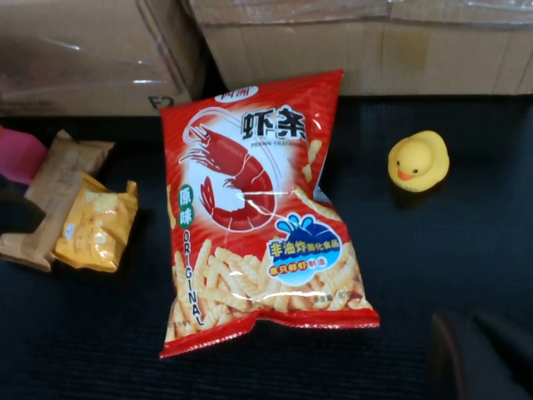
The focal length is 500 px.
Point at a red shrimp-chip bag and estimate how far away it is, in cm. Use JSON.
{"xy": [263, 249], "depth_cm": 35.3}
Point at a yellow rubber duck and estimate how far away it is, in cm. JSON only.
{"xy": [419, 160], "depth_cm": 39.5}
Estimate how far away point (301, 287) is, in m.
0.346
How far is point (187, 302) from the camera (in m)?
0.365
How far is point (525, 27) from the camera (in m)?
0.376
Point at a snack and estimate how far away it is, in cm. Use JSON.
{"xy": [93, 241], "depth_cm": 42.2}
